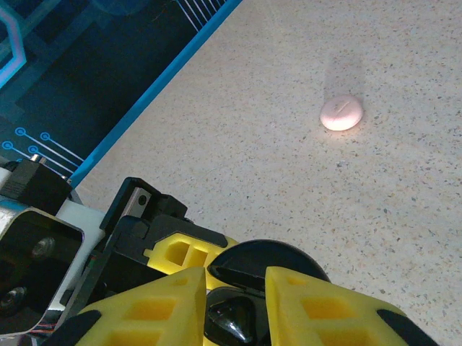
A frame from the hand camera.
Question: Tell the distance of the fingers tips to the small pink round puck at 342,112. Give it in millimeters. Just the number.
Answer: 290

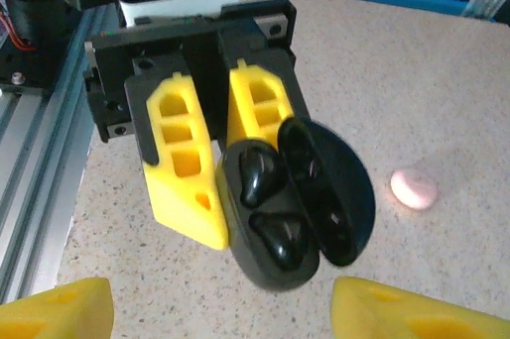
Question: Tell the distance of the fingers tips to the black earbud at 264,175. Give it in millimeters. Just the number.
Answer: 40

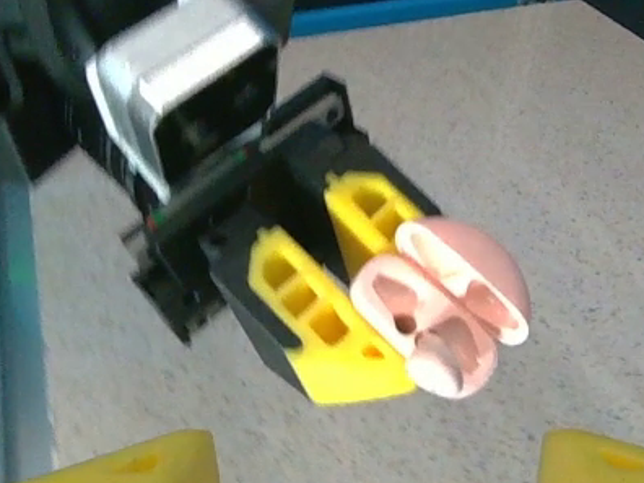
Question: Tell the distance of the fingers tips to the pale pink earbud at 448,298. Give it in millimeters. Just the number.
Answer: 96

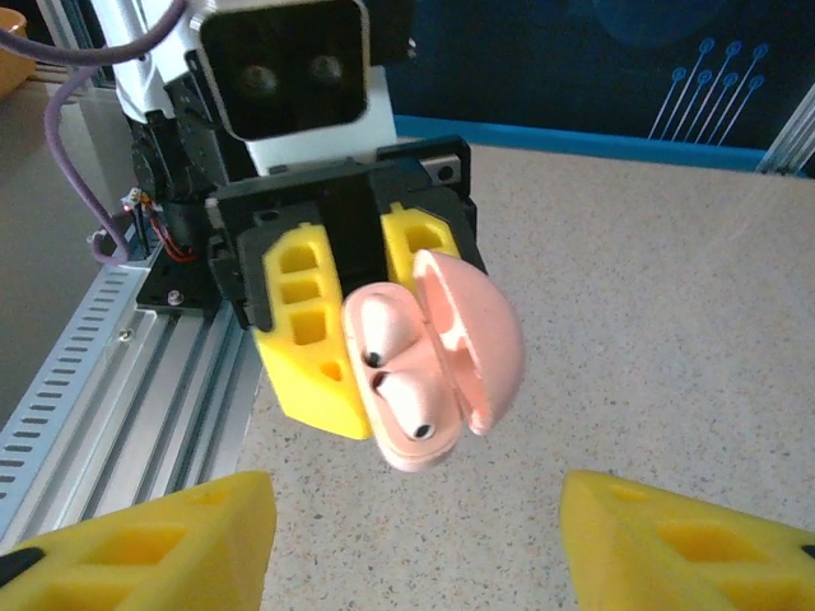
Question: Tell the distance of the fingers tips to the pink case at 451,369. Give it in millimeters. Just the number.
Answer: 38

